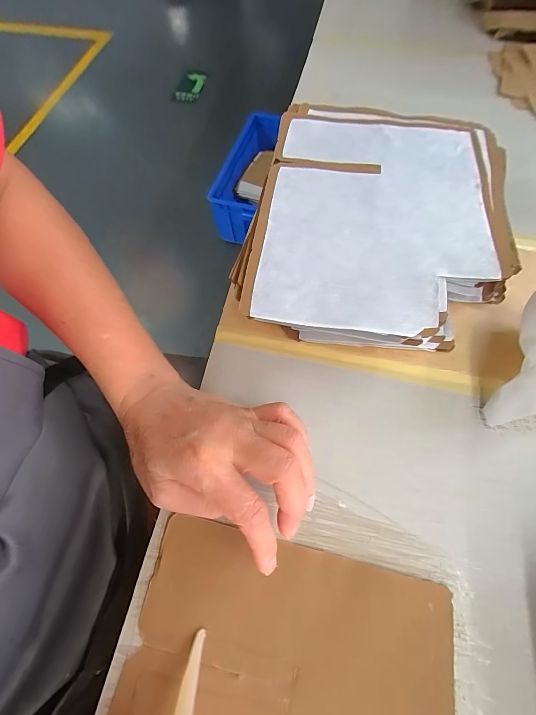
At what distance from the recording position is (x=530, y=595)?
0.716 feet

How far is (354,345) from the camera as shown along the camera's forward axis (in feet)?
0.963

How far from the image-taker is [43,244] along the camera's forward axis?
0.837 ft

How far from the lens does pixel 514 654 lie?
8.05 inches

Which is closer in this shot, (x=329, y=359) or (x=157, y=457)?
(x=157, y=457)

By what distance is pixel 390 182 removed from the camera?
11.84 inches

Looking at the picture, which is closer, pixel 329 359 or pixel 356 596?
pixel 356 596

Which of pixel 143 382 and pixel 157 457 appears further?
pixel 143 382

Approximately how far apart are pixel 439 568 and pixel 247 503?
0.143 meters

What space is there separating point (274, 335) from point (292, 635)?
214 millimetres

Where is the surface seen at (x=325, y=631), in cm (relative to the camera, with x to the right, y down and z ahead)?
(3.6, 17.3, 21.1)

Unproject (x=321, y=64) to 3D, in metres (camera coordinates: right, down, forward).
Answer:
(0.080, -0.444, 0.507)

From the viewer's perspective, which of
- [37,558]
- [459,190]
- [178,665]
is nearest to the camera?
[178,665]

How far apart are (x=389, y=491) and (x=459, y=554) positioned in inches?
2.26

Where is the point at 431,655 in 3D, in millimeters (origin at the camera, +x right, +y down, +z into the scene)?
(100, 182, 204)

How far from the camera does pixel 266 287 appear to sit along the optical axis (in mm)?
255

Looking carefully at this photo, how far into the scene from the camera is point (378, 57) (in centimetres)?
48.9

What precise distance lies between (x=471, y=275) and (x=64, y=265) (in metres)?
0.309

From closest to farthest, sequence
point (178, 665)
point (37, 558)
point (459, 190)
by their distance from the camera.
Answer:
point (178, 665), point (37, 558), point (459, 190)

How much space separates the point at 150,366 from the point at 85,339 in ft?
0.164

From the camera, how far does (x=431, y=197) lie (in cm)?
28.8

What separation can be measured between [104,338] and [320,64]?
0.541m

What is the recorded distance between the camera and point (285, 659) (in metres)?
0.206
